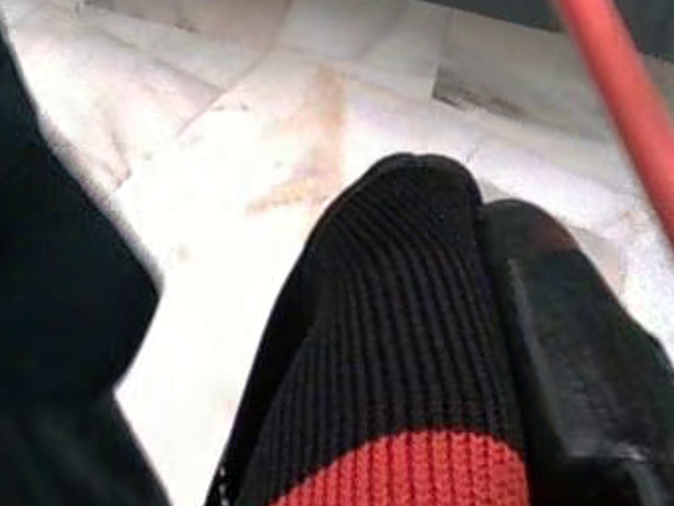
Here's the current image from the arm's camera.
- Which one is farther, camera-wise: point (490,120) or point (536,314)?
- Point (490,120)
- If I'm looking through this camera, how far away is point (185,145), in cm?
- 102.4 centimeters
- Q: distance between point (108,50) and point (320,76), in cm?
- 30.2 centimeters
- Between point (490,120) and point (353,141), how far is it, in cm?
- 18.6 centimeters
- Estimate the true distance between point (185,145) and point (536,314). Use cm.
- 99.0 centimeters
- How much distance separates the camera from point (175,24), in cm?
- 117.7 centimeters
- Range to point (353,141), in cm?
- 103.0 centimeters
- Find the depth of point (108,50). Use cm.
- 114.4 centimeters
